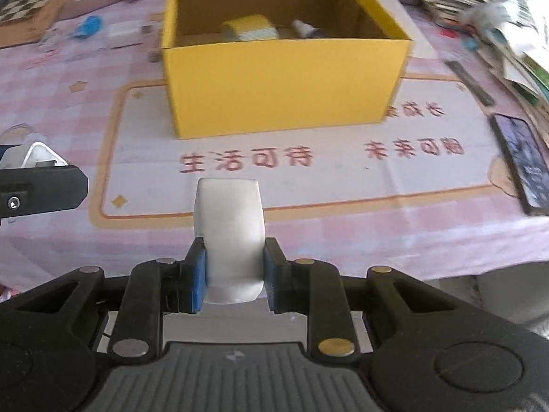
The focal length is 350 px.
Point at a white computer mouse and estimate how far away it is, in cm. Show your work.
Pixel: (229, 235)
Opposite edges: (203, 242), (265, 235)
Size in pixels = sqrt((265 - 203)^2 + (242 - 235)^2) = 62 px
Actual size: about 2.3 cm
Depth = focal length * actual size / size in pixels = 350 * 2.3 / 62 = 13.0 cm
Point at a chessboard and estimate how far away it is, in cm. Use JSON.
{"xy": [28, 7], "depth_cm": 53.5}
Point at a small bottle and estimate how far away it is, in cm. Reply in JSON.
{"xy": [303, 27], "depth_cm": 47.1}
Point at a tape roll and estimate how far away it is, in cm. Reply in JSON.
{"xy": [249, 27], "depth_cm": 37.0}
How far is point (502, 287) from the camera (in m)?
0.797
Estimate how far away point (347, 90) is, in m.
0.343
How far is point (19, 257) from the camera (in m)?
0.333
